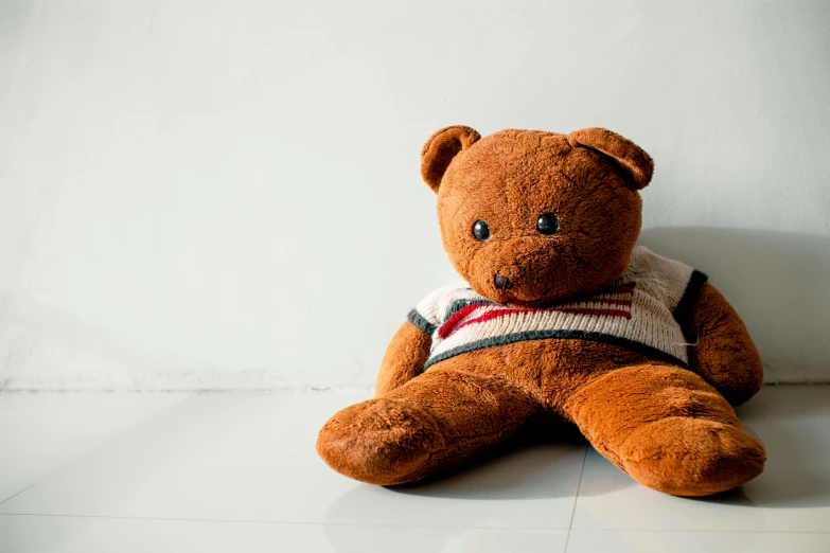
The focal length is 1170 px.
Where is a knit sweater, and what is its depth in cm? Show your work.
Position in the image: (572, 318)
Edge pixels: (409, 320), (693, 299)
Apparent size = √((693 − 409)² + (320 − 299)²) = 285 px
Real size ≈ 23.9 cm
Distance from the camera = focal length × real size ÷ apparent size = 1170 × 23.9 ÷ 285 = 98.1 cm
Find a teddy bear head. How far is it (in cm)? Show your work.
Position in the image: (537, 209)
Edge pixels: (438, 198), (639, 219)
Apparent size = √((639 − 438)² + (219 − 198)²) = 202 px
Real size ≈ 16.4 cm
Distance from the camera = focal length × real size ÷ apparent size = 1170 × 16.4 ÷ 202 = 95.0 cm
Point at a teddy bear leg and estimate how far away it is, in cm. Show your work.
Position in the image: (423, 426)
Edge pixels: (319, 453), (529, 396)
Apparent size = √((529 − 319)² + (453 − 396)²) = 218 px
Real size ≈ 16.0 cm
Distance from the camera = focal length × real size ÷ apparent size = 1170 × 16.0 ÷ 218 = 85.9 cm
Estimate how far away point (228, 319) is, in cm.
123.1
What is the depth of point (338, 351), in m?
1.200
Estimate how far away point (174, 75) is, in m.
1.228
